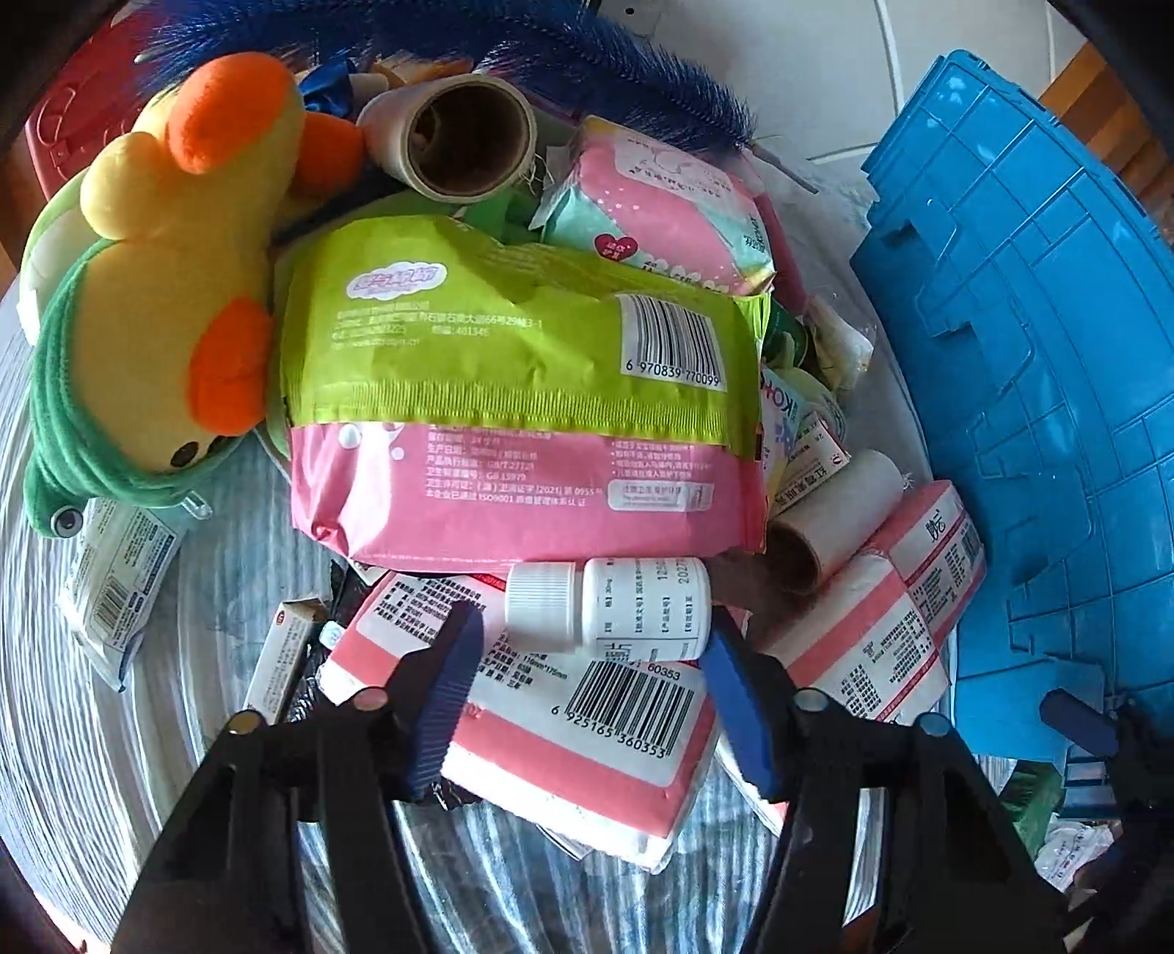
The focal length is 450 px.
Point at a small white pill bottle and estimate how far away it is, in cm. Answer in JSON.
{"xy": [621, 607], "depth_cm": 10.7}
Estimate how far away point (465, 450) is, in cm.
10.7
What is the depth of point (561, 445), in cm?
11.4
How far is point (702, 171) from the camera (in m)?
0.146
